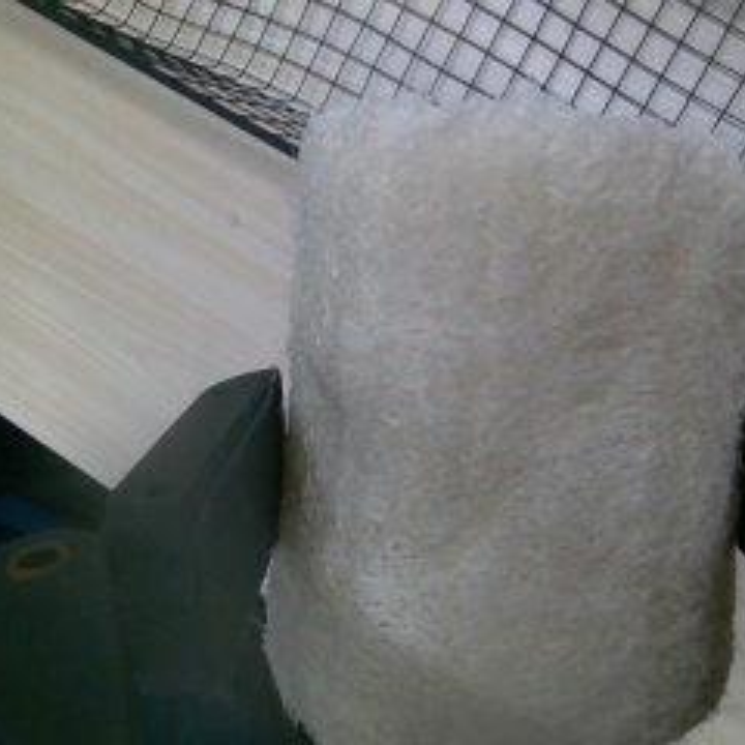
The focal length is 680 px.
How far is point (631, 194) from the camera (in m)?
0.064
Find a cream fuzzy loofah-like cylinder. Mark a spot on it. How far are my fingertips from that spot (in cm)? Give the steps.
Where the fingertips would meet: pixel (493, 411), depth ≈ 11.2 cm
Cream fuzzy loofah-like cylinder: pixel (513, 420), depth ≈ 6.7 cm
Ahead = object depth - fingertip depth = 6.7 - 11.2 = -4.5 cm
Right of the fingertips ≈ -0.2 cm
Down from the fingertips ≈ -0.2 cm
Total distance = √(ahead² + right² + down²) = √((-4.5)² + (-0.2)² + (-0.2)²) = 4.5 cm
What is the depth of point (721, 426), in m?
0.073
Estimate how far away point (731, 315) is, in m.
0.071
